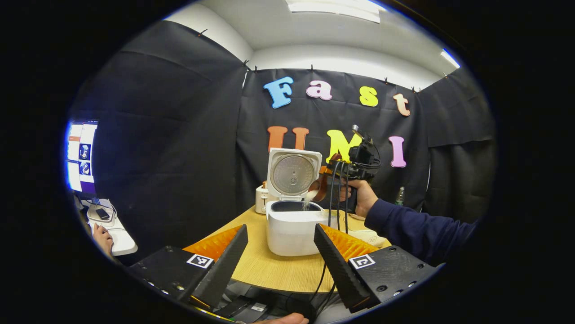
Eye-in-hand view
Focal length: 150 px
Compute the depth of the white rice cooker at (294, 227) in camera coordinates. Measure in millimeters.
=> Roughly 352 mm
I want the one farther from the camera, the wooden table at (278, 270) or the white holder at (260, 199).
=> The white holder
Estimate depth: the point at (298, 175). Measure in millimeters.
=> Roughly 619 mm
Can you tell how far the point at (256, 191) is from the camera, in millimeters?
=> Roughly 756 mm
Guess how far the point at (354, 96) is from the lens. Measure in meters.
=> Roughly 1.045 m
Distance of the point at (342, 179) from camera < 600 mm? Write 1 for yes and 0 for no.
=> 1
